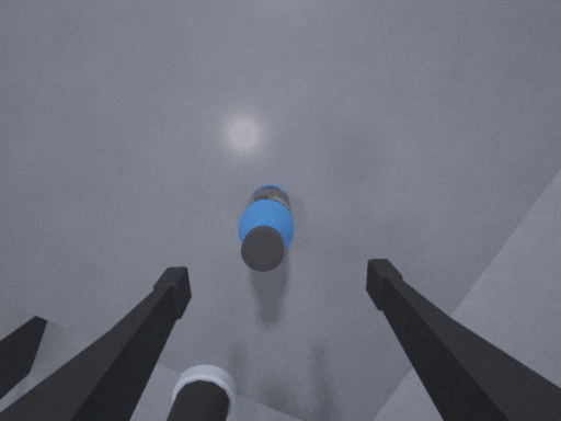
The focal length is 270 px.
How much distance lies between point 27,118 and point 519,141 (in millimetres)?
575

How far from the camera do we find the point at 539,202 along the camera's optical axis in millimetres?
1065

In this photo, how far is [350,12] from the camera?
286 millimetres

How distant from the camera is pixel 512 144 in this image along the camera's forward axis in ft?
1.048

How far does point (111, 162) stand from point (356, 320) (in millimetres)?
378

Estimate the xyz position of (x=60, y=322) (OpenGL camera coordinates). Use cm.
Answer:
(-30.6, -15.6, -37.4)

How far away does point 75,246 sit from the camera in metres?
0.347

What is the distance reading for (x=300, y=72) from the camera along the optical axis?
29.9 centimetres

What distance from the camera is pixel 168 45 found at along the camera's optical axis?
292 millimetres

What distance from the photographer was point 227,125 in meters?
0.312

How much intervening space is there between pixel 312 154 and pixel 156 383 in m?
1.433

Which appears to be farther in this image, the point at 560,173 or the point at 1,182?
the point at 560,173

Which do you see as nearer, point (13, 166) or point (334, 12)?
point (334, 12)

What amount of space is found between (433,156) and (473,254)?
0.477ft

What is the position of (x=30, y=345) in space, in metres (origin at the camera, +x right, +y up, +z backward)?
(-1.056, -0.571, -1.134)

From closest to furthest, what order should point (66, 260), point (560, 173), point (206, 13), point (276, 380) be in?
point (206, 13), point (66, 260), point (276, 380), point (560, 173)

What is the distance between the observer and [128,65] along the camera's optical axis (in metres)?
0.297
